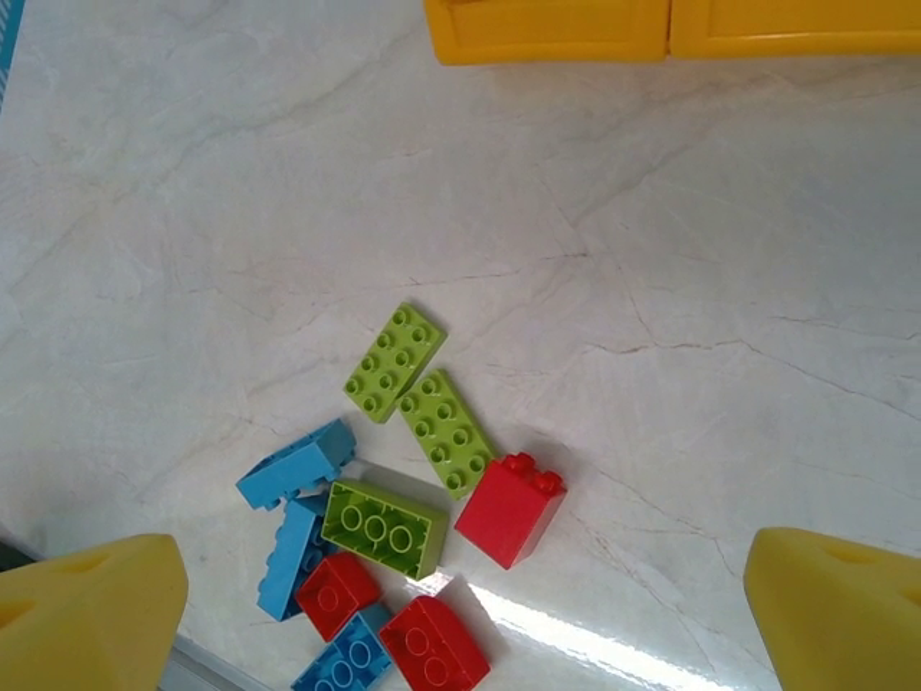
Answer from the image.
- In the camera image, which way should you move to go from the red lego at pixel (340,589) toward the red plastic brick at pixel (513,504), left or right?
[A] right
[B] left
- [A]
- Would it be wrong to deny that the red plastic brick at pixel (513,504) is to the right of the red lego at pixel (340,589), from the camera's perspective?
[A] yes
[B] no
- [A]
